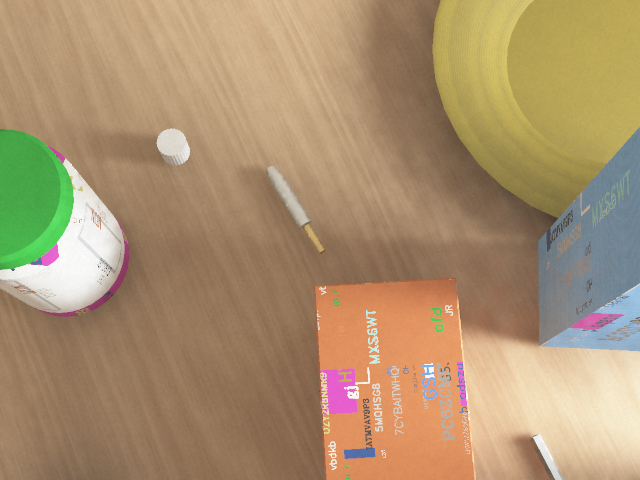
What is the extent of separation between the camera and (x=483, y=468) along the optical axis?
461 mm

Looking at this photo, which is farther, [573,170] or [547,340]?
[573,170]

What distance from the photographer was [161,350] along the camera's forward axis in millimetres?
477

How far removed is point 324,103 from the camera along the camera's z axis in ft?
1.681

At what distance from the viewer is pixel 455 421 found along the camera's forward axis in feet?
1.290

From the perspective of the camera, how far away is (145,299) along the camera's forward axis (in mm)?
485

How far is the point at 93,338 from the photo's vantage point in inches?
18.87

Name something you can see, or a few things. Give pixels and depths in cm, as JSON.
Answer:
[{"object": "plug", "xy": [293, 205], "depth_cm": 48.9}]

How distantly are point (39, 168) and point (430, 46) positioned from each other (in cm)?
24.4

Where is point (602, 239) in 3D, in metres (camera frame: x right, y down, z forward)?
(0.116, 0.000, 0.370)

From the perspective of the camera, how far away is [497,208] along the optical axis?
0.496 meters

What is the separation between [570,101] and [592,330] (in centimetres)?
14.8

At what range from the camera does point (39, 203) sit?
0.374 m

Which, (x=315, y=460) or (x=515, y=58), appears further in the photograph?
(x=515, y=58)

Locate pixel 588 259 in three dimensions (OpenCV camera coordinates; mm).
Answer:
(116, 8, 389)

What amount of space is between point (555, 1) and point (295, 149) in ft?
0.571

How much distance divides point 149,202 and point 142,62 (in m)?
0.084
